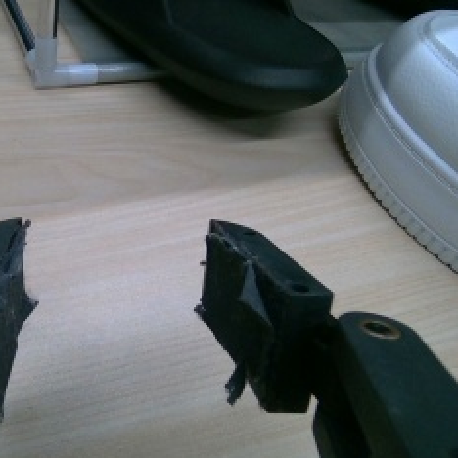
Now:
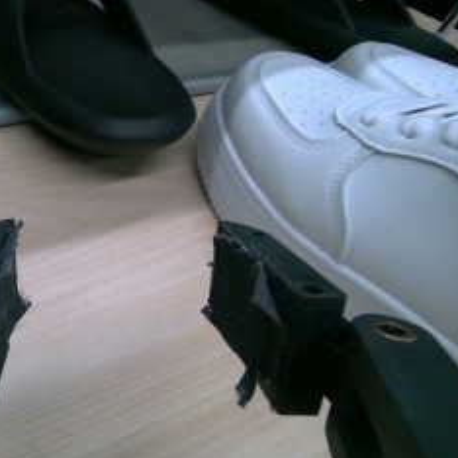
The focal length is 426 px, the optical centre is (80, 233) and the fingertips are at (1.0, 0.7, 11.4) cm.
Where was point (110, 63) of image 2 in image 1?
[251, 21]
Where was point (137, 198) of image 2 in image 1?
[275, 158]
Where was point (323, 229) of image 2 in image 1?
out of view
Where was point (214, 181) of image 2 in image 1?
[363, 144]
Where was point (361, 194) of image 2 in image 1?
out of view
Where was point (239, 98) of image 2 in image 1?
[404, 54]
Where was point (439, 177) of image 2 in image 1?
out of view
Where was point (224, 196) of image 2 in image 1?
[376, 159]
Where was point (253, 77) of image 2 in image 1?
[421, 32]
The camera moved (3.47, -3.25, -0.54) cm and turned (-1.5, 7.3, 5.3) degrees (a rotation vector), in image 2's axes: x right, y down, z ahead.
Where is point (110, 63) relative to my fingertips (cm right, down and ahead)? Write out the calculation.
Match in image 1: (251, 21)
Lens distortion: small
With the camera's turn undone = (251, 21) rotated by (1.5, -7.3, -5.3) degrees = (173, 3)
Disparity in x = 173 - 110 = 63 px
Pixels from centre = 173 - 80 = 93 px
Depth = (focal length * move right - pixels from centre * move ahead) / disparity = (426 * 3.47 - 93 * (-0.54)) / 63 = (1478.22 - (-50.22)) / 63 = 1528.44 / 63 = 24.3 cm
Right of the camera = (x - centre x) * depth / focal length = (110 - 80) * 24.3 / 426 = 1.7 cm
Down from the camera = (y - centre y) * depth / focal length = (63 - 233) * 24.3 / 426 = -9.7 cm
From the fingertips = (right, down, depth) - fingertips = (1.7, -9.7, 24.3) - (1.0, 0.7, 11.4) = (0.7, -10.4, 12.9) cm
Would the fingertips close on that exact spot? no
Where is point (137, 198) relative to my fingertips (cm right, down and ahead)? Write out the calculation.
Match in image 1: (275, 158)
Lens distortion: small
With the camera's turn undone = (275, 158) rotated by (1.5, -7.3, -5.3) degrees = (206, 136)
Disparity in x = 206 - 137 = 69 px
Pixels from centre = 206 - 80 = 126 px
Depth = (focal length * move right - pixels from centre * move ahead) / disparity = (426 * 3.47 - 126 * (-0.54)) / 69 = (1478.22 - (-68.04)) / 69 = 1546.26 / 69 = 22.4 cm
Right of the camera = (x - centre x) * depth / focal length = (137 - 80) * 22.4 / 426 = 3.0 cm
Down from the camera = (y - centre y) * depth / focal length = (198 - 233) * 22.4 / 426 = -1.8 cm
From the fingertips = (right, down, depth) - fingertips = (3.0, -1.8, 22.4) - (1.0, 0.7, 11.4) = (2.0, -2.5, 11.0) cm
Would the fingertips close on that exact spot? no
